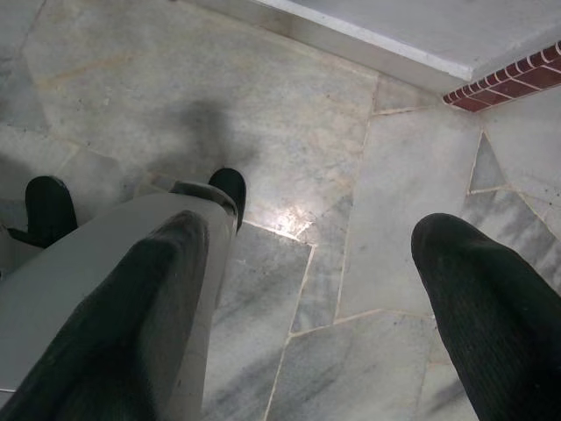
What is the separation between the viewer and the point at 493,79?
1.671 feet

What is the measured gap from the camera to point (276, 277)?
2.093 feet

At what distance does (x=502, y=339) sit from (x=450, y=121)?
2.154ft

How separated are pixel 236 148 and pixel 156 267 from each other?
56.4 cm

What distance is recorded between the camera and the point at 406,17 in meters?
0.463

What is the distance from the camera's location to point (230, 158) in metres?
0.621

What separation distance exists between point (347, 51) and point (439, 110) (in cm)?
19.8

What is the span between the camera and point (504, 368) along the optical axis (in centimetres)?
6.3

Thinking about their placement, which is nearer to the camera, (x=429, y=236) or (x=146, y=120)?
(x=429, y=236)

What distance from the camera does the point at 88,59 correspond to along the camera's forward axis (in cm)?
60.0

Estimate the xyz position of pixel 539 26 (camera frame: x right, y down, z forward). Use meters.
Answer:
(0.297, -0.202, 0.402)

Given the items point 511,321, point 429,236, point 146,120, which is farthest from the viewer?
point 146,120

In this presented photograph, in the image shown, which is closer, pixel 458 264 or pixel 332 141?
pixel 458 264

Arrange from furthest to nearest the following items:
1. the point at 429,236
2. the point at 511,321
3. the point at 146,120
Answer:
the point at 146,120
the point at 429,236
the point at 511,321

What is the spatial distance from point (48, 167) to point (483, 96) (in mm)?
726

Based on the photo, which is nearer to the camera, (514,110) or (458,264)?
(458,264)

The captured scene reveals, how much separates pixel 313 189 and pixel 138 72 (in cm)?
35.8

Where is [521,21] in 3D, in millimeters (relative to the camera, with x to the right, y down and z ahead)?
(277, -208, 402)

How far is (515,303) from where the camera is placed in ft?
0.202

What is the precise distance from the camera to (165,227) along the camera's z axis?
8.7 centimetres

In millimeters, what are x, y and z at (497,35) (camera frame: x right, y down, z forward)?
(272, -210, 438)

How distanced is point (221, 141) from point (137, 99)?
158 millimetres

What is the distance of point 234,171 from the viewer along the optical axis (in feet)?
2.014
